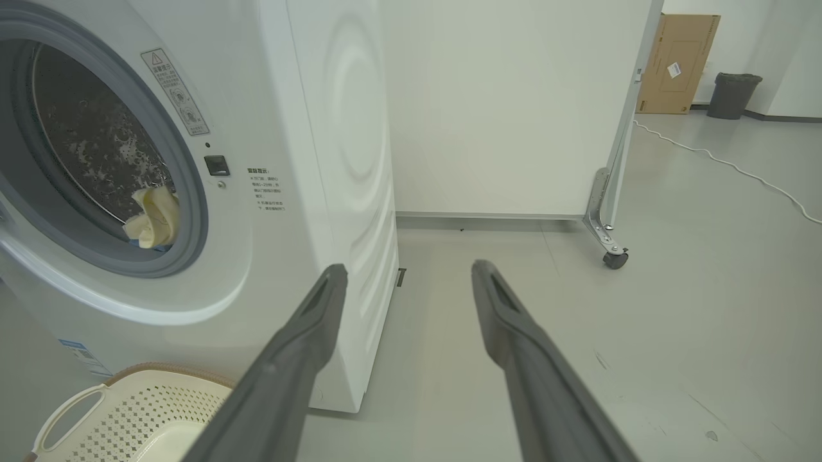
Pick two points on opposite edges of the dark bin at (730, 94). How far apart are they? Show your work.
Real span: about 25.6 cm
Edges: (713, 90), (749, 100)
Apparent span = sqrt((749 - 713)^2 + (100 - 90)^2) = 37 px
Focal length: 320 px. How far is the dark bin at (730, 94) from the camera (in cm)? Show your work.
Distance from the camera = focal length * real span / apparent span = 320 * 25.6 / 37 = 221.4 cm
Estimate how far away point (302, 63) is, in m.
0.298
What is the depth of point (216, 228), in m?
0.380
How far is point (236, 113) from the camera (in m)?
0.281
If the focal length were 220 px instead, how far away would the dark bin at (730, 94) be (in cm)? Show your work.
Distance from the camera = focal length * real span / apparent span = 220 * 25.6 / 37 = 152.2 cm
